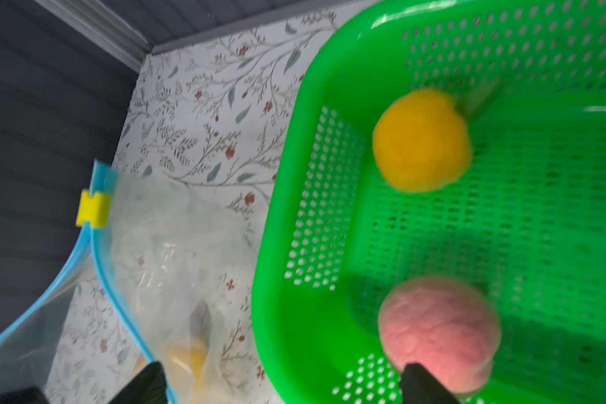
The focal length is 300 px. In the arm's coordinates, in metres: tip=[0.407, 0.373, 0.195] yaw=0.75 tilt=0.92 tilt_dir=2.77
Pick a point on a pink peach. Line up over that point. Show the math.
Pink peach: pixel (439, 335)
Where the gripper would land: (381, 349)
Gap right in the picture ≈ 0.037 m
Gap up in the picture ≈ 0.009 m
Picture right, in the arm's axes = (cos(yaw), sin(yaw)) = (cos(0.75), sin(0.75)) = (0.732, 0.682)
Picture up, in the arm's axes = (-sin(yaw), cos(yaw)) = (-0.682, 0.732)
Move = gap right × picture right + gap up × picture up = 0.037 × (0.732, 0.682) + 0.009 × (-0.682, 0.732) = (0.021, 0.032) m
Target = tip + move = (0.407, 0.373) + (0.021, 0.032) = (0.428, 0.405) m
Distance to move = √(0.021² + 0.032²) = 0.038 m
Lined up before the move (within 0.02 m)? 0.038 ≥ 0.02, so no
